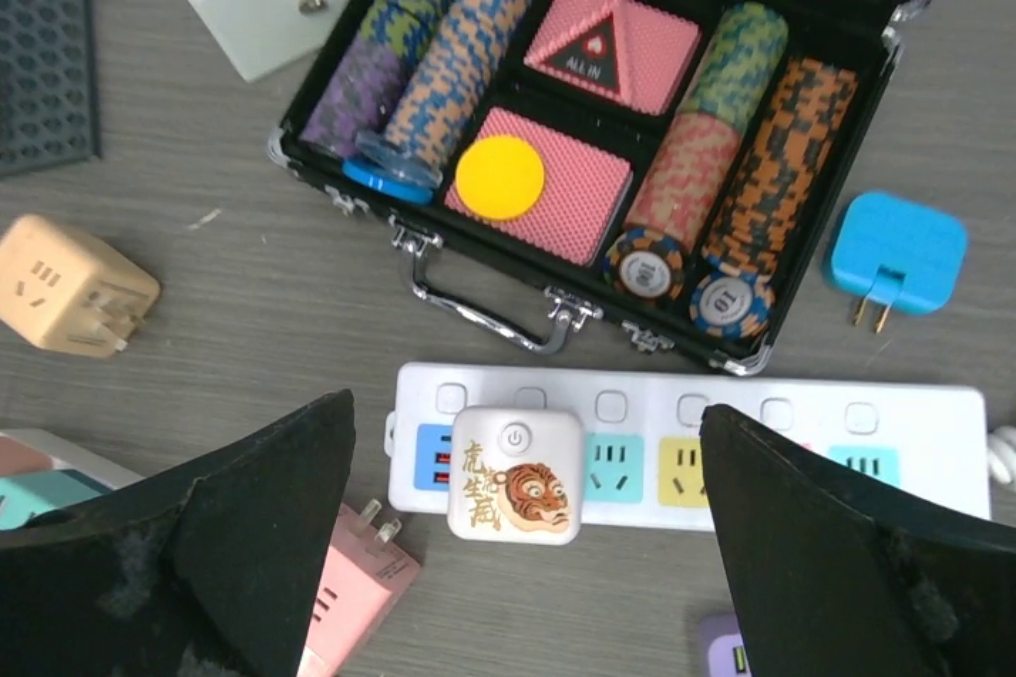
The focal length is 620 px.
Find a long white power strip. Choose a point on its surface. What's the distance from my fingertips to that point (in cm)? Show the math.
Where the fingertips would meet: pixel (524, 412), depth ≈ 14.9 cm
Long white power strip: pixel (900, 430), depth ≈ 30.6 cm
Forward = object depth - fingertip depth = 30.6 - 14.9 = 15.7 cm
Right of the fingertips ≈ 18.5 cm
Down from the fingertips ≈ 2.7 cm
Straight-line distance = √(forward² + right² + down²) = √(15.7² + 18.5² + 2.7²) = 24.4 cm
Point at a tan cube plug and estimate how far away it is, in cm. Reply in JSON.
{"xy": [61, 288], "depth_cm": 32.4}
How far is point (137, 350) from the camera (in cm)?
37.6
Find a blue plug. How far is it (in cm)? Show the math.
Pixel: (900, 242)
Edge pixels: (834, 247), (953, 286)
Span in pixels = √((953 - 834)² + (286 - 247)²) = 125 px
Real span ≈ 6.5 cm
Depth = focal length × real span / span in pixels = 620 × 6.5 / 125 = 32.2 cm
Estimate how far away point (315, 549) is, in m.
0.13
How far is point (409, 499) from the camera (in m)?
0.32
